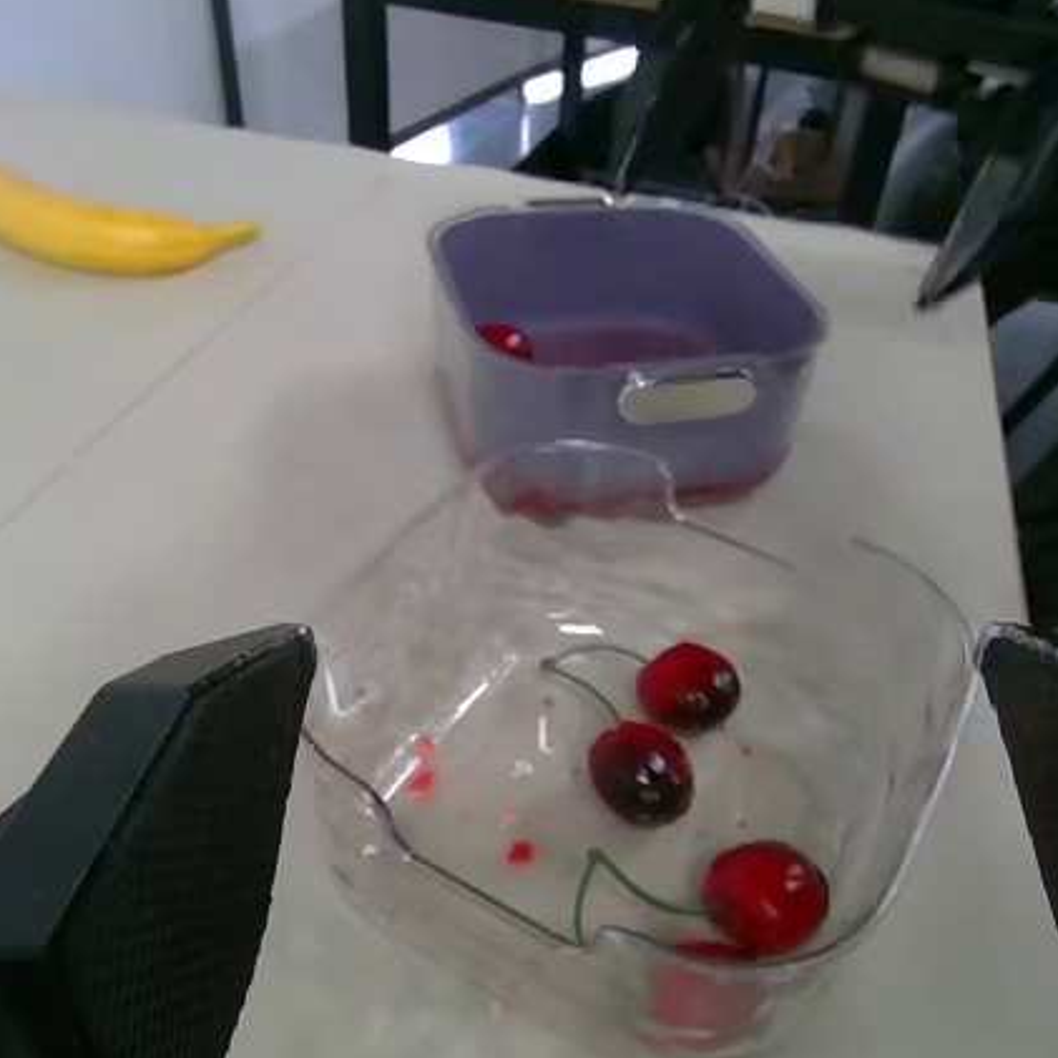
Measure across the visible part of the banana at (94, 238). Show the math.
Real size ≈ 3.7 cm
Endpoints: (88, 270), (102, 204)
Apparent size = √((102 − 88)² + (270 − 204)²) = 67 px
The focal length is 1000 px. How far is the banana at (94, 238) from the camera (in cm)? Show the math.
Depth = focal length × real size ÷ apparent size = 1000 × 3.7 ÷ 67 = 55.2 cm
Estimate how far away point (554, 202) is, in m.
0.468
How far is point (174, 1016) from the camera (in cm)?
6.8
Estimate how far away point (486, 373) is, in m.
0.363
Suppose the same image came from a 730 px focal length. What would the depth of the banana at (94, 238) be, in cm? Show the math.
Depth = focal length × real size ÷ apparent size = 730 × 3.7 ÷ 67 = 40.3 cm
